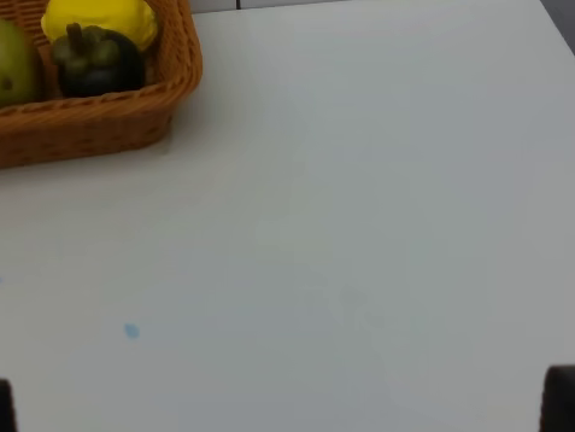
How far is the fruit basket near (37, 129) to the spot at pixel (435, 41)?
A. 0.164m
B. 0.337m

B. 0.337m

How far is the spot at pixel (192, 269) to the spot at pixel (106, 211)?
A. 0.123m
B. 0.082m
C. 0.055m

B. 0.082m

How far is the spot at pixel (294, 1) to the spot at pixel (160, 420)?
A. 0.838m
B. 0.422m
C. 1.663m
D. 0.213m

B. 0.422m

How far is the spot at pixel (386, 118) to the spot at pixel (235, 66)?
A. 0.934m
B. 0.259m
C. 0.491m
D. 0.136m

D. 0.136m

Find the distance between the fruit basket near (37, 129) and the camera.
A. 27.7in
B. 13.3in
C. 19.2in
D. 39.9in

C. 19.2in

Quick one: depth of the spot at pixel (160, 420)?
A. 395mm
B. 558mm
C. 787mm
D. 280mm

A. 395mm

